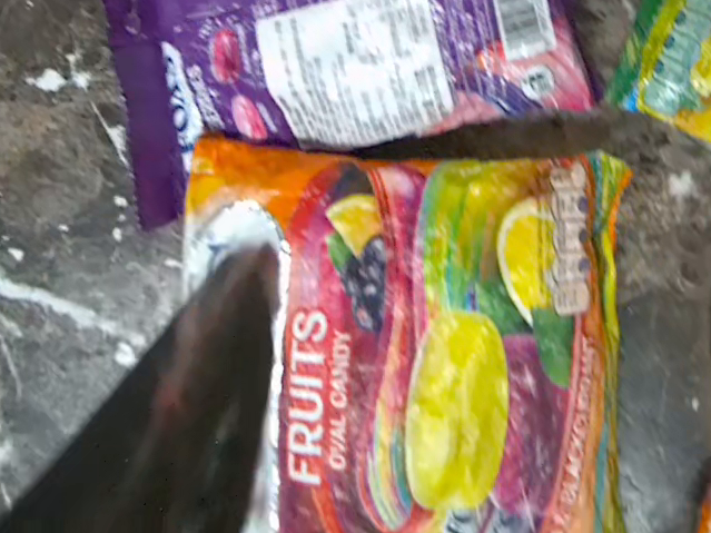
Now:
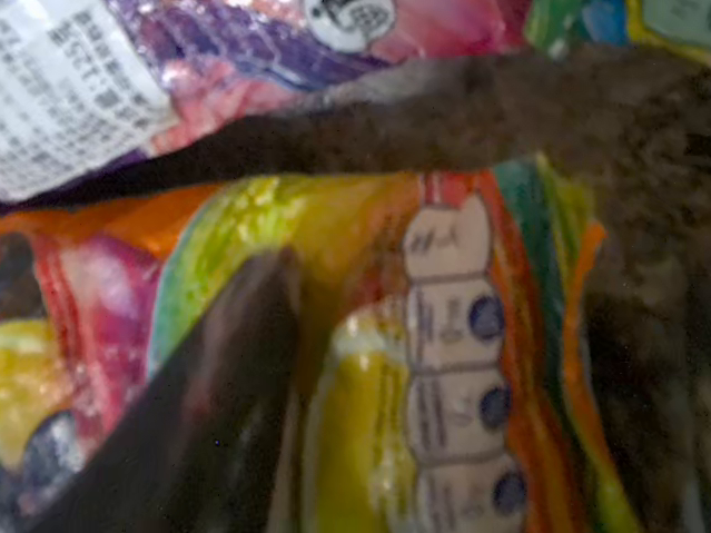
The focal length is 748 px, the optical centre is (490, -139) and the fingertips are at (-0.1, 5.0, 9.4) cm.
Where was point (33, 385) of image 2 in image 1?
[367, 223]
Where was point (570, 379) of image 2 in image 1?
[601, 226]
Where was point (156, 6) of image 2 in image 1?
[463, 68]
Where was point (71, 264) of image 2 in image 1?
[384, 174]
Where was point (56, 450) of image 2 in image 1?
[376, 251]
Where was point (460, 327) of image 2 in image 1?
[573, 206]
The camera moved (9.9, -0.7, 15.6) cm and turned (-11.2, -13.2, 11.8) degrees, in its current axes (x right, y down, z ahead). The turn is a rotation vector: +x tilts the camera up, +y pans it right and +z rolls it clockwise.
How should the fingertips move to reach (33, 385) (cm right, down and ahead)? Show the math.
Same point in image 1: (367, 223)
Lens distortion: small
Corrected for the turn = (367, 223) rotated by (11.2, 13.2, -11.8) degrees = (599, 55)
Shift in x = 599 − 33 = 566 px
Pixels from centre = 599 − 490 = 109 px
Depth = (focal length × move right − pixels from centre × move ahead) / shift = (748 × 9.9 − 109 × 15.6) / 566 = (7405.2 − 1700.4) / 566 = 5704.8 / 566 = 10.1 cm
Right of the camera ≈ -6.2 cm
Down from the camera ≈ 6.6 cm
From the fingertips = (right, down, depth) − fingertips = (-6.2, 6.6, 10.1) − (-0.1, 5.0, 9.4) = (-6.1, 1.6, 0.7) cm
If I closed now, would that point be between the fingertips? no
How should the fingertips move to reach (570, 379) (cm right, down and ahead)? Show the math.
Same point in image 1: (601, 226)
Lens distortion: small, but non-square pixels can throw off triangulation
Depth by eye ≈ 8.5 cm
Right of the camera ≈ 0.9 cm
Down from the camera ≈ 5.5 cm
From the fingertips = (right, down, depth) − fingertips = (0.9, 5.5, 8.5) − (-0.1, 5.0, 9.4) = (1.0, 0.5, -0.9) cm
If I closed now, would that point be between the fingertips? yes
